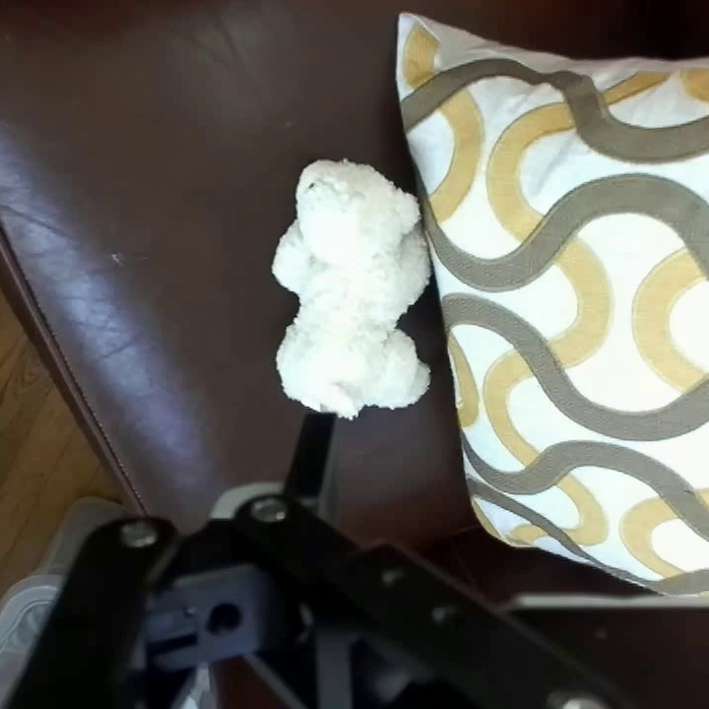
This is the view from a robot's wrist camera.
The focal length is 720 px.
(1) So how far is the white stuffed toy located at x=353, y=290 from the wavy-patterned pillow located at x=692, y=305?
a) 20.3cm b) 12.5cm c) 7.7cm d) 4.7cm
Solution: a
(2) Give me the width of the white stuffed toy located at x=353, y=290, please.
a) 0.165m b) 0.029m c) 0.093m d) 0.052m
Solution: c
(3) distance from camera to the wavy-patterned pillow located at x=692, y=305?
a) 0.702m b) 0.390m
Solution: b
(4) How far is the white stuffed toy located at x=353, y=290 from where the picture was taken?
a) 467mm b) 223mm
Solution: a
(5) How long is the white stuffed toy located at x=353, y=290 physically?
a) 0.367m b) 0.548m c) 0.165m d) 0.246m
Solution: c
